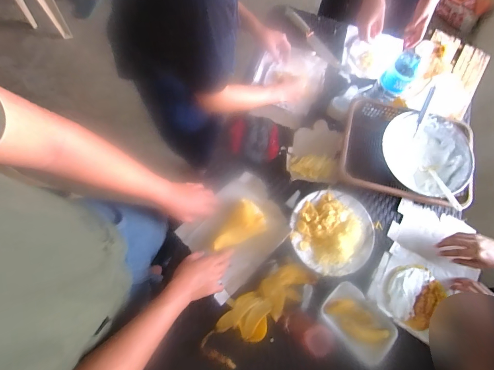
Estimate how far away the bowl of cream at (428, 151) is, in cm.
85.2
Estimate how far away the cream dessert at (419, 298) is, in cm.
77.8
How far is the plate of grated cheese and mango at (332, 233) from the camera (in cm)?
77.2
